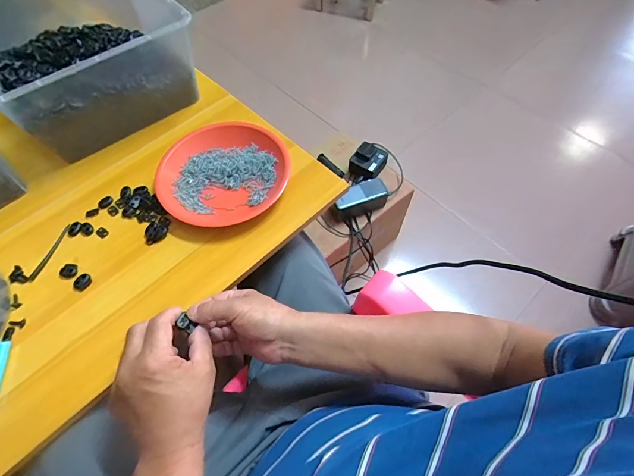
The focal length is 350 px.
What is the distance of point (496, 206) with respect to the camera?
167.8 centimetres

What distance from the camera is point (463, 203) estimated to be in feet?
5.591

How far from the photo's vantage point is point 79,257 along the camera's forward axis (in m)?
0.482

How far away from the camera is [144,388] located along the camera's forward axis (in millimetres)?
308

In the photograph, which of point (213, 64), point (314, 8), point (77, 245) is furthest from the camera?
point (314, 8)

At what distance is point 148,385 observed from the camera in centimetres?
30.8

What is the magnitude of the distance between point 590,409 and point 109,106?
2.199ft

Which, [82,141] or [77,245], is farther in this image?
[82,141]

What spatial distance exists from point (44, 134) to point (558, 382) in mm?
679

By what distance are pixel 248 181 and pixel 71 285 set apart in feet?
0.898

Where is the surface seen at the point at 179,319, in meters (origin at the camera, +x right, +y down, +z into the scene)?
(-0.153, 0.090, 0.387)

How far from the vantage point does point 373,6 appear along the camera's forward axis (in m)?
1.809

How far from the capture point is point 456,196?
5.550 feet

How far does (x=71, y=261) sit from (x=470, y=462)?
51.7 cm

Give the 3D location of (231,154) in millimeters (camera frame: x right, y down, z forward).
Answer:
(-135, -131, 552)

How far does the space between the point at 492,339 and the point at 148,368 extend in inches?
13.01

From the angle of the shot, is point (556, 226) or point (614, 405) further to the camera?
point (556, 226)

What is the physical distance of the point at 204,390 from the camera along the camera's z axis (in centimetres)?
33.6

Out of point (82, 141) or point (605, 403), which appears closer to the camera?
point (605, 403)

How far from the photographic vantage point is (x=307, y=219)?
1.625 feet

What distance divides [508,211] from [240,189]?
1549 millimetres

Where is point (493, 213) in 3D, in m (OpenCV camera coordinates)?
(0.862, -0.120, 1.699)

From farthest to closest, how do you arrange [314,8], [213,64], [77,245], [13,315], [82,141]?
[314,8] > [213,64] > [82,141] > [77,245] > [13,315]
